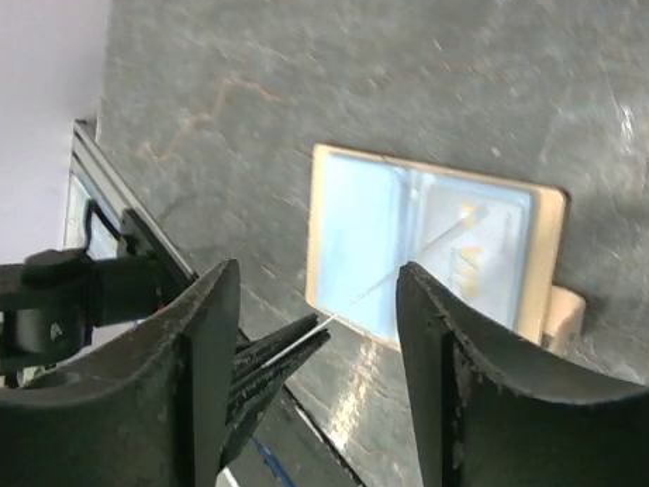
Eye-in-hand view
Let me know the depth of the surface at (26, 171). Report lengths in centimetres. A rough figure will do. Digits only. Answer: 71
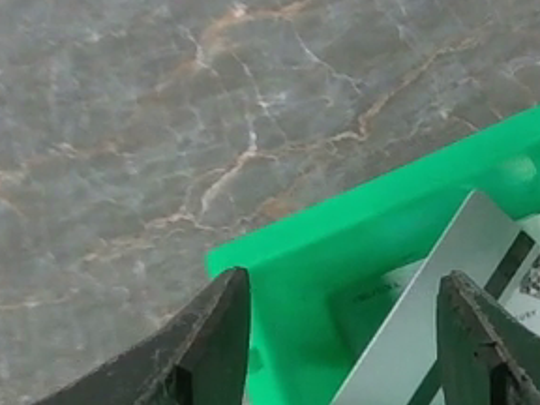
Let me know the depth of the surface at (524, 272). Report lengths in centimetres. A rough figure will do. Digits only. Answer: 25
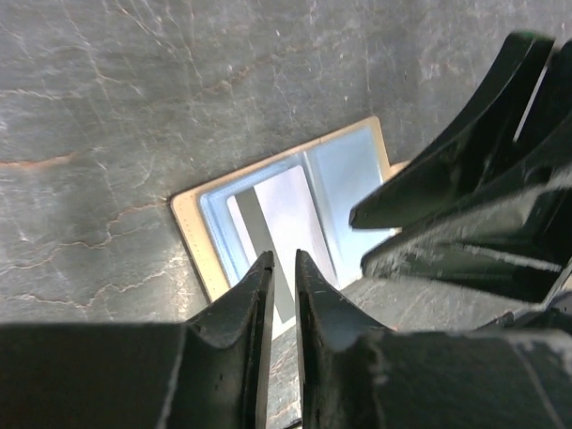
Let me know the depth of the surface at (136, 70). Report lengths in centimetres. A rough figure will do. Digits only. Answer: 17
